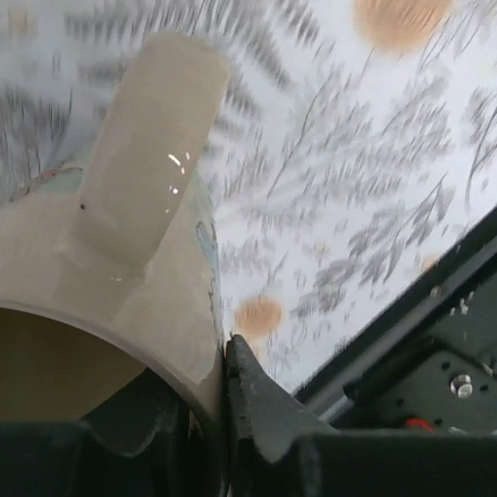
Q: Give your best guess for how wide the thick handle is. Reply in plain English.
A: Just about 1.8 centimetres.
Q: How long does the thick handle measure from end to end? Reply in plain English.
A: Somewhere around 5.0 centimetres.
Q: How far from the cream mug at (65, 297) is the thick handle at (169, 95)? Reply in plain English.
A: They're about 4.2 centimetres apart.
